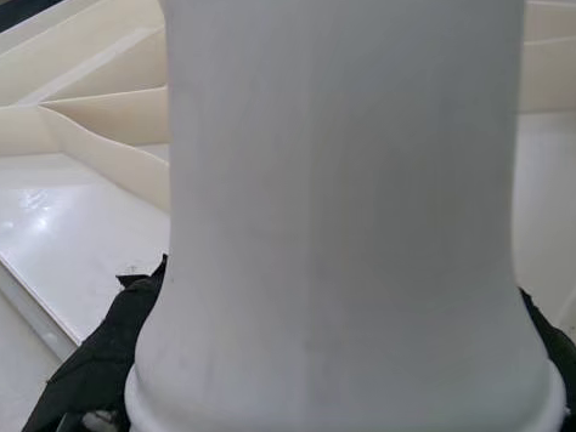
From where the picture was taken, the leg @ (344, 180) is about 5.7 centimeters away.
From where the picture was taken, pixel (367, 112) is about 5.6 centimeters away.
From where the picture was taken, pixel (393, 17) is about 5.5 centimeters away.
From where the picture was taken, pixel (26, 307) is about 16.3 centimeters away.
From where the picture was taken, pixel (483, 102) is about 6.1 centimeters away.
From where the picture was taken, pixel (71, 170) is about 24.7 centimeters away.
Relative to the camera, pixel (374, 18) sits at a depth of 5.5 centimeters.
